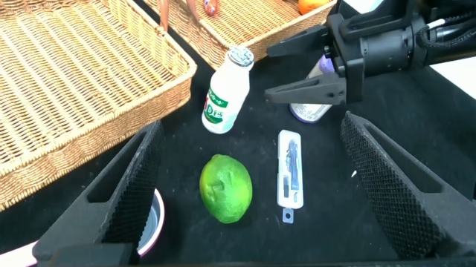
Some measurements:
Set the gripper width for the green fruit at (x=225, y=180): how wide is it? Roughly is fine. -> Roughly 7 cm
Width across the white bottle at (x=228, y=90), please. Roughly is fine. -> Roughly 5 cm
